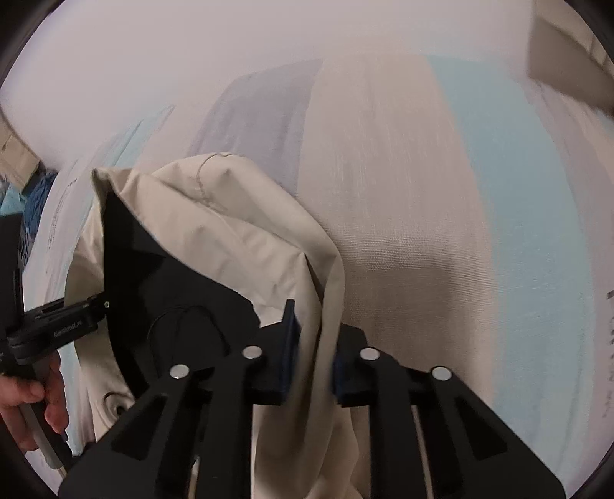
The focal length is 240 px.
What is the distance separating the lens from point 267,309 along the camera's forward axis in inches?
6.03

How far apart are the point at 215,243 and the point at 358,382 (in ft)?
0.43

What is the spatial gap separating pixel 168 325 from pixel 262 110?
0.822 ft

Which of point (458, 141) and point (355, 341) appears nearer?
point (355, 341)

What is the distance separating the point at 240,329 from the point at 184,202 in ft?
0.37

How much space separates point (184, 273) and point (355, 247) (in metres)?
0.14

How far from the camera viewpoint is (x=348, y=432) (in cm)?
11.1

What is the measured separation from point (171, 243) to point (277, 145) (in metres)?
0.13

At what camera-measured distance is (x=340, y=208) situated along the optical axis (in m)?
0.18

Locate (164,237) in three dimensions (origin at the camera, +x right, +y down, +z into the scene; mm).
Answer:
(-125, -14, 175)

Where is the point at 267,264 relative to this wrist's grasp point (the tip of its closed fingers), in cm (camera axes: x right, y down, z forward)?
(-2.8, -3.0, 2.0)

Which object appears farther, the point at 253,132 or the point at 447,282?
the point at 253,132

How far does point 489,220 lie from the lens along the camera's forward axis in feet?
0.47

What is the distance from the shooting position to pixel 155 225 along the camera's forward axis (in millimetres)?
179

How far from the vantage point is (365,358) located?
0.254 feet

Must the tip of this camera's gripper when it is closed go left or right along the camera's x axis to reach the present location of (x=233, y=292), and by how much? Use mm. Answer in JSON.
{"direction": "left", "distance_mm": 57}

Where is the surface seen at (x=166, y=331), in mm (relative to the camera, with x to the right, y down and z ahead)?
(-123, 66, 168)

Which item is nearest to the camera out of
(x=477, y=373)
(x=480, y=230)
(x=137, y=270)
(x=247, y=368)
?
(x=247, y=368)

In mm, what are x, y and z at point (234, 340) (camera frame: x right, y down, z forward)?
(-54, 61, 155)

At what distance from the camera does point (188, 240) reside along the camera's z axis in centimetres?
16.7

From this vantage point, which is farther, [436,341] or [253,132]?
[253,132]

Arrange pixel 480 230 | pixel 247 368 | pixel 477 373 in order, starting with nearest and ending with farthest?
pixel 247 368 → pixel 477 373 → pixel 480 230

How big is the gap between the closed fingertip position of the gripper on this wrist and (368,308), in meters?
0.04

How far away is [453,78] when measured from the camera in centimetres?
20.4

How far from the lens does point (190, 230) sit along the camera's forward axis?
0.546ft

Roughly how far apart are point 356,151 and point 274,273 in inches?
4.95

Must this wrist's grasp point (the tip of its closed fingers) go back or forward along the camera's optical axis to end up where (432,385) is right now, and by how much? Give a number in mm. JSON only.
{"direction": "back", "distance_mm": 67}
